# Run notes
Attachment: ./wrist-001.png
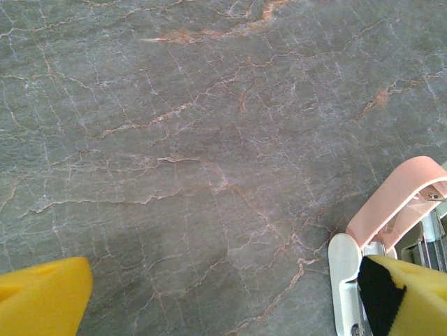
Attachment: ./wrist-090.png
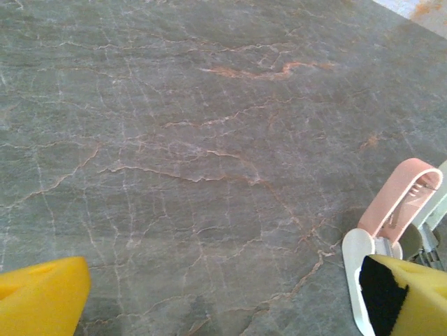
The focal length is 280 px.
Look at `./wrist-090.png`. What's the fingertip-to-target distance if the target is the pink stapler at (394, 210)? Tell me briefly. Looks like 146 millimetres.
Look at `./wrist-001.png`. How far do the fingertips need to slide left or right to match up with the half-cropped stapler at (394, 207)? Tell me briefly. My estimate is 81 millimetres right.
